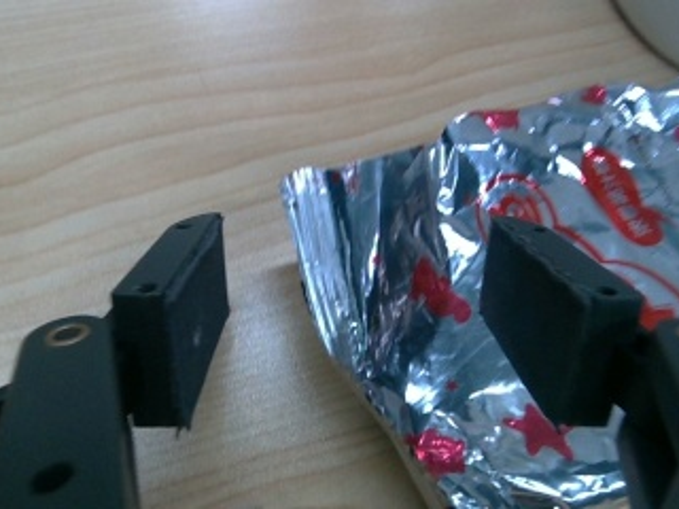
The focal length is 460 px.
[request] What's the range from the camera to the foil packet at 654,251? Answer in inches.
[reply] 5.1 inches
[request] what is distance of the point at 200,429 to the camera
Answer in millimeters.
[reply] 103 millimeters
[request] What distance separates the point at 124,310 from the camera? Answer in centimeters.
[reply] 6.9 centimeters
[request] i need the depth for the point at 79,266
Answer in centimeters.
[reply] 11.6 centimeters
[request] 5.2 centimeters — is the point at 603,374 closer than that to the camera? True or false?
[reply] false
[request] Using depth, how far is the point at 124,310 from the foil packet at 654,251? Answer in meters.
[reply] 0.135 meters
